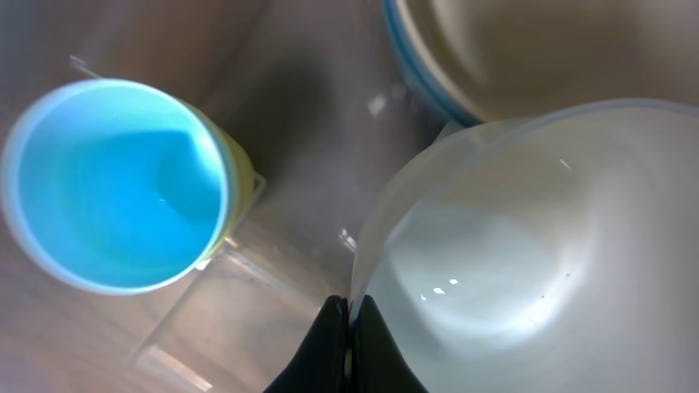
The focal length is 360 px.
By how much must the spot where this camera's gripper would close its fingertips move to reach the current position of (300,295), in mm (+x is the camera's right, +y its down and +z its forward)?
(-31, 34, 148)

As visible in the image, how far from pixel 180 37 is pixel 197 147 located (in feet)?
0.246

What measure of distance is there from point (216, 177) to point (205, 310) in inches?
3.68

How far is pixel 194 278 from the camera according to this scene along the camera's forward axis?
0.787 ft

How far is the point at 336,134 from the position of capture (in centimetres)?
23.5

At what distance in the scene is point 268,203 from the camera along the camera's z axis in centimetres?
23.6

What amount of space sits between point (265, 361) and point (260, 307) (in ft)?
0.131

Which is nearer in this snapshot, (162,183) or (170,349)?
(162,183)

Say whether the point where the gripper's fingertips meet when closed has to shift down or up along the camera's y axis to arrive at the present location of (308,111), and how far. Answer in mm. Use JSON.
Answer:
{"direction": "up", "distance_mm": 90}

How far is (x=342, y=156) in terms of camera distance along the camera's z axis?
236 mm

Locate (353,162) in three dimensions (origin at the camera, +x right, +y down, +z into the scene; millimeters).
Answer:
(5, -22, 236)

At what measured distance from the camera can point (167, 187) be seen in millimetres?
216

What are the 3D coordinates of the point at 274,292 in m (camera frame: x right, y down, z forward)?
(-0.049, 0.066, 0.242)

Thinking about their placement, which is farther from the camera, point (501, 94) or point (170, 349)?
point (170, 349)

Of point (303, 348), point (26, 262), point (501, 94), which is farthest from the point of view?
point (26, 262)

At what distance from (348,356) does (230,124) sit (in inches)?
7.71

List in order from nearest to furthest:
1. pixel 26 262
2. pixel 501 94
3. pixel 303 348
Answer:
pixel 303 348 < pixel 501 94 < pixel 26 262

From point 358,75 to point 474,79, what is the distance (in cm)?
7.2

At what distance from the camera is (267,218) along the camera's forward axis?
23.7 centimetres

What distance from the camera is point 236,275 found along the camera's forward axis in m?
0.240

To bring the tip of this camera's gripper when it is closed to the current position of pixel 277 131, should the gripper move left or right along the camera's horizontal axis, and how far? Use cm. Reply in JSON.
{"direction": "left", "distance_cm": 4.5}

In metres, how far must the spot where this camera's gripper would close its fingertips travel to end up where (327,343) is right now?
0.026

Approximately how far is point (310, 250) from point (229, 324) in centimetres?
7.6

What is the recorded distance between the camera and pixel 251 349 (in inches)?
9.65

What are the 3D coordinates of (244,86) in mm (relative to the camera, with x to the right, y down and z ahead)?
(-67, -71, 231)

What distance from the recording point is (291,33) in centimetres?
22.9

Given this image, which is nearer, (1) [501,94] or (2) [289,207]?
(1) [501,94]
